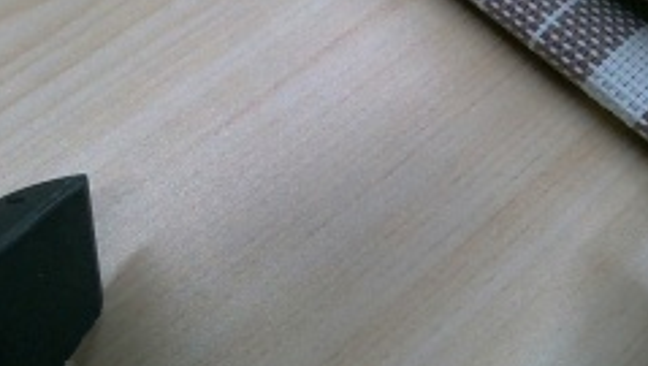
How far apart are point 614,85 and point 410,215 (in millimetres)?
44

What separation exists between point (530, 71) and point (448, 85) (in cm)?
1.7

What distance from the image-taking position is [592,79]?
0.348ft

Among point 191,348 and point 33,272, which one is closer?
point 33,272

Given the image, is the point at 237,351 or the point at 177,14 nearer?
the point at 237,351

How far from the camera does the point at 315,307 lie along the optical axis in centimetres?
9.8

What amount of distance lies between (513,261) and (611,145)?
0.101 ft

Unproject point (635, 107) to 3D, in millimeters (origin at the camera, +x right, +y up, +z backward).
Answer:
(55, 13, -103)

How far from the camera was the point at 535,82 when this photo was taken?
11.5 centimetres

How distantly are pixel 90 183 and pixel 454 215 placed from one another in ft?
0.215

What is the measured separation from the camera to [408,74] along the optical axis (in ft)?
0.381

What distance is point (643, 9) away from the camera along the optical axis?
0.350 feet

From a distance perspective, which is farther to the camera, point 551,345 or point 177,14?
point 177,14

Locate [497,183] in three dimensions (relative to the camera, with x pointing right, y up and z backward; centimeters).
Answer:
(3.1, 0.0, -10.6)

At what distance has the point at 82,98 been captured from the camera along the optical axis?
0.376ft

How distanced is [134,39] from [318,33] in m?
0.038

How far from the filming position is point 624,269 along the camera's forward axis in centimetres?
9.9

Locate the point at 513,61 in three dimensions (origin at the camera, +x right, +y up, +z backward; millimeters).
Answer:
(38, 25, -117)

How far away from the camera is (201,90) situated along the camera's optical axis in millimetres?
115

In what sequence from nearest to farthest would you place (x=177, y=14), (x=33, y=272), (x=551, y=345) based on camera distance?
(x=33, y=272) → (x=551, y=345) → (x=177, y=14)

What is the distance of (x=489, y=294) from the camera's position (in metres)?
0.098

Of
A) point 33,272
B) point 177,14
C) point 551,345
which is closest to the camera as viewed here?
point 33,272

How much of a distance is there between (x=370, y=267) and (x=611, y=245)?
0.042 m
